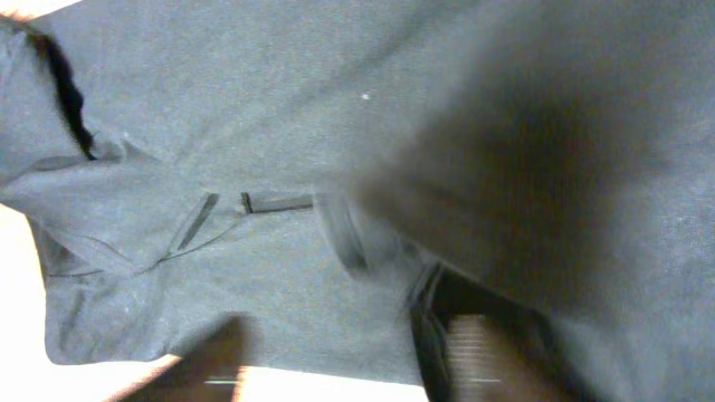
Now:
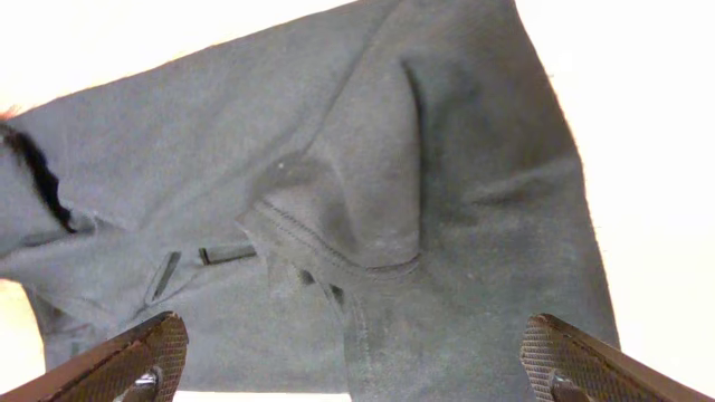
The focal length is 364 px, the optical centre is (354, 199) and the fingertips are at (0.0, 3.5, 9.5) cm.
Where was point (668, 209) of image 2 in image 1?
out of view
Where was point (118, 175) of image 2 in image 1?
[160, 91]
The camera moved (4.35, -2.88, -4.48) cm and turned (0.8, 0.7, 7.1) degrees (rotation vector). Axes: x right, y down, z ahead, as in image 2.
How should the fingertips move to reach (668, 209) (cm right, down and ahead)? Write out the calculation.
Match in image 1: out of view, so can't triangulate
Depth ≈ 15.8 cm
Right of the camera ≈ 13.9 cm
Down from the camera ≈ 0.4 cm
From the fingertips = (right, down, depth) - fingertips = (13.9, 0.4, 15.8) - (0.0, 3.5, 9.5) = (13.9, -3.1, 6.3) cm
Between the fingers? no
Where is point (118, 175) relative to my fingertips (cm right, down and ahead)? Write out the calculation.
Match in image 1: (160, 91)
Lens distortion: small
With the camera's turn undone = (160, 91) rotated by (-0.8, -0.7, -7.1) degrees = (143, 121)
Disparity in y = 121 - 175 = -54 px
Pixels from centre = 121 - 199 = -78 px
Depth = (focal length · move down - pixels from centre · move ahead) / disparity = (364 · (-2.88) - (-78) · (-4.48)) / (-54) = (-1048.32 - 349.44) / (-54) = -1397.76 / (-54) = 25.9 cm
Right of the camera = (x - centre x) · depth / focal length = (118 - 354) · 25.9 / 364 = -16.8 cm
Down from the camera = (y - centre y) · depth / focal length = (175 - 199) · 25.9 / 364 = -1.7 cm
From the fingertips = (right, down, depth) - fingertips = (-16.8, -1.7, 25.9) - (0.0, 3.5, 9.5) = (-16.8, -5.2, 16.4) cm
Between the fingers? no
